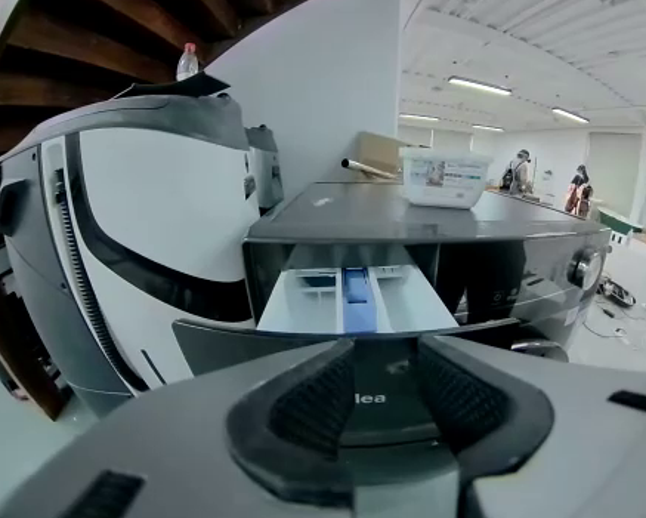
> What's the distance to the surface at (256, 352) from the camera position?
12.7 centimetres
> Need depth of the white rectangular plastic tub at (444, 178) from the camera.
31.4 centimetres
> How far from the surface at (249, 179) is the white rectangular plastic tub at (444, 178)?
49.2 centimetres
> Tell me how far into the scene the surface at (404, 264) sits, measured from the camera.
21.9 centimetres
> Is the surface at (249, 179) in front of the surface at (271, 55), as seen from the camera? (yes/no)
Yes
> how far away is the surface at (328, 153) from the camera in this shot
147.7 centimetres
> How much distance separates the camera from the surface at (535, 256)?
19.7 centimetres
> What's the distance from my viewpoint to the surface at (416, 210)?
32.1 centimetres
